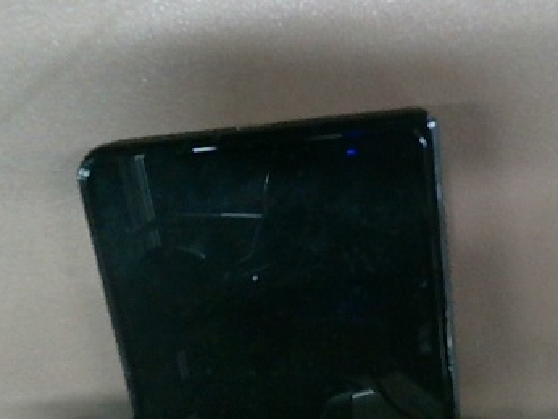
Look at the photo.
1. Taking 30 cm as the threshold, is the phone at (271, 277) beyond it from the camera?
No
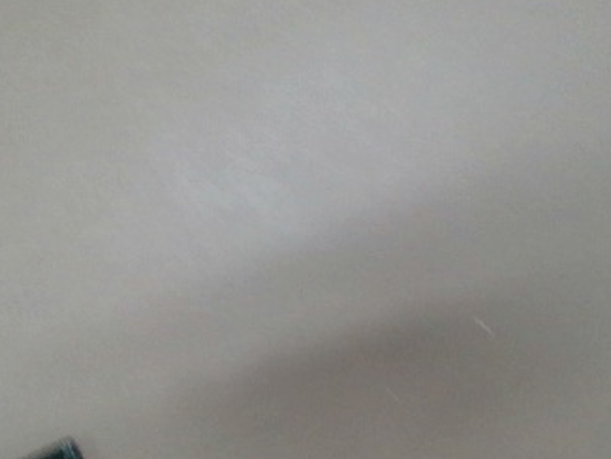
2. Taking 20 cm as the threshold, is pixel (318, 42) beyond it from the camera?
Yes
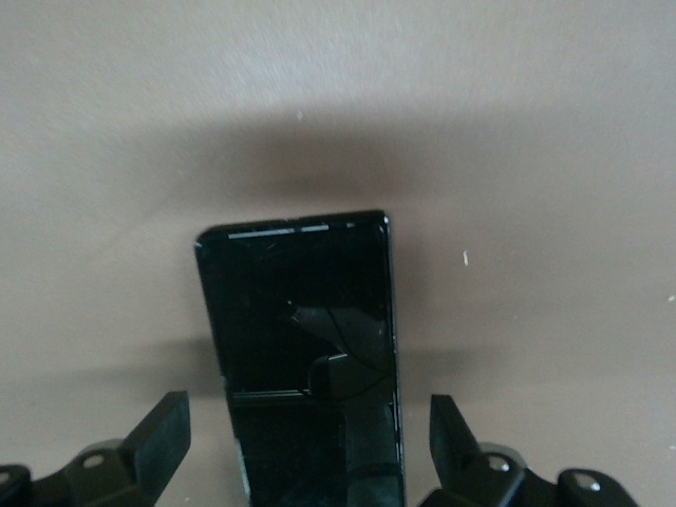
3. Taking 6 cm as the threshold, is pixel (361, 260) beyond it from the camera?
Yes
